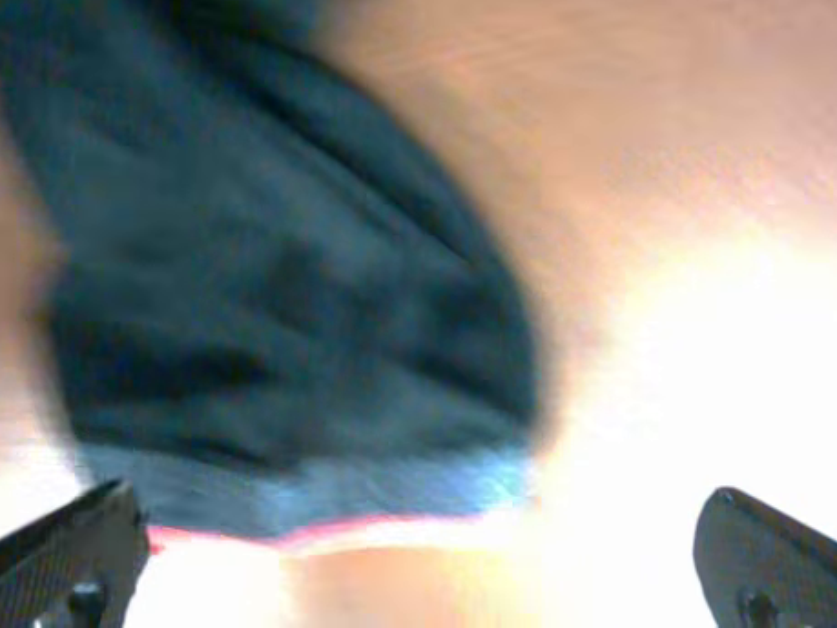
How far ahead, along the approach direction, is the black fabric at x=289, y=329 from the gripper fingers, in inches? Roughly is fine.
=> 7 inches
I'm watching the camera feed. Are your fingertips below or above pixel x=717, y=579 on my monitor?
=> above
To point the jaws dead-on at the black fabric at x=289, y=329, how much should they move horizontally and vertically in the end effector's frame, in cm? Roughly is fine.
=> 6 centimeters left / 6 centimeters down
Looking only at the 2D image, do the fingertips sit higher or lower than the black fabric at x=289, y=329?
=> lower
